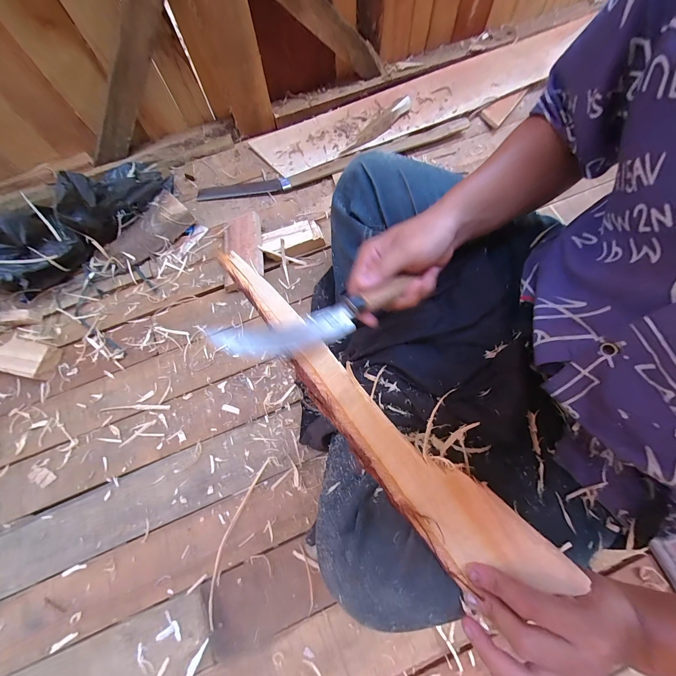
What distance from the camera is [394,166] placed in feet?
1.316

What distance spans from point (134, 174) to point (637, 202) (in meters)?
0.812

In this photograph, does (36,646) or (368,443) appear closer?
(368,443)

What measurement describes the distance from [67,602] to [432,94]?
113.6cm

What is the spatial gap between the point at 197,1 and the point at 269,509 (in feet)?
2.562

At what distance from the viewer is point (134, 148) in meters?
0.691

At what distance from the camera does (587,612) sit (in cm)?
21.3

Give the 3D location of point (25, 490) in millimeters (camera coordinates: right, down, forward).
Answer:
(-500, 243, 484)

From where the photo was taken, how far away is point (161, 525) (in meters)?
0.457

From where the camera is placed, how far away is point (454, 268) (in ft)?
1.159

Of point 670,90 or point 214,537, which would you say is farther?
point 214,537

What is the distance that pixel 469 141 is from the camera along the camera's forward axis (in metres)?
0.680

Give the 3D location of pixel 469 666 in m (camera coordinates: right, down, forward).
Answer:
(0.170, 0.425, 0.392)

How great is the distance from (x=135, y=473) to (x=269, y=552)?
245mm

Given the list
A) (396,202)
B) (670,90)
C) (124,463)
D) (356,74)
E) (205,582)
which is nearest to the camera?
(670,90)

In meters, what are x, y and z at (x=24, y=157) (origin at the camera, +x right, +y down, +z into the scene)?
(-0.649, -0.373, 0.627)

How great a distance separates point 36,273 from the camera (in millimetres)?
537

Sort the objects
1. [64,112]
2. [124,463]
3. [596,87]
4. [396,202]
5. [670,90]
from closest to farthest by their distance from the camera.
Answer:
[670,90]
[596,87]
[396,202]
[124,463]
[64,112]

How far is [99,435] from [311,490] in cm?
36.9

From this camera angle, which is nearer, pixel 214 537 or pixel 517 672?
pixel 517 672

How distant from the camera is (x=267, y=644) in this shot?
40.2 centimetres

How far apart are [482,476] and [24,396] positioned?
739mm

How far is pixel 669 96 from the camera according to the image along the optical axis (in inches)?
7.26
